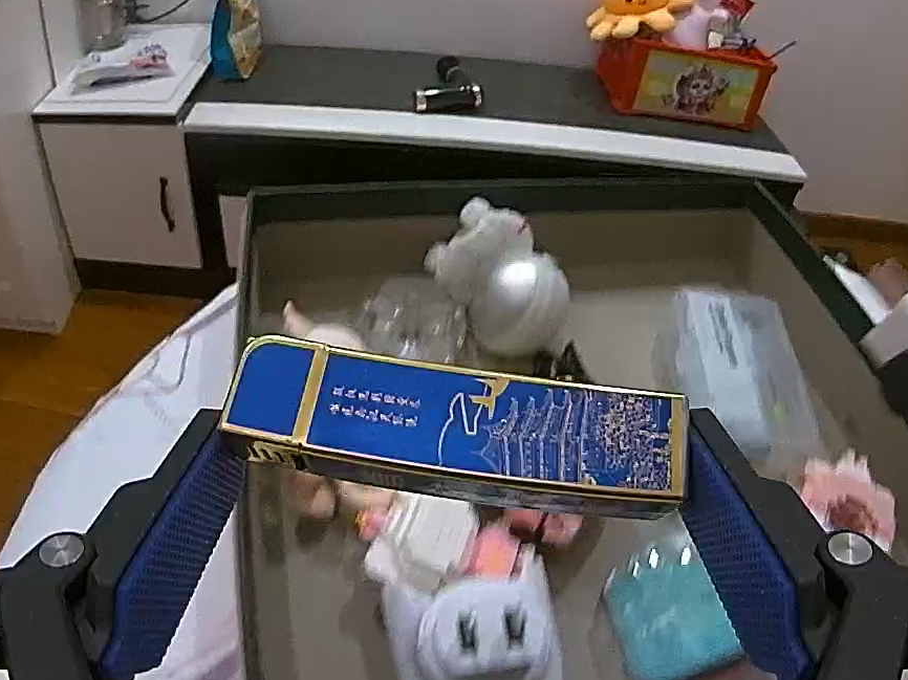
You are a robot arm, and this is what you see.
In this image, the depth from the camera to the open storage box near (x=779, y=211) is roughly 32.6 centimetres.
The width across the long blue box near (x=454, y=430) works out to 2.1 centimetres.
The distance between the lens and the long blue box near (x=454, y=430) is 10.1 centimetres.
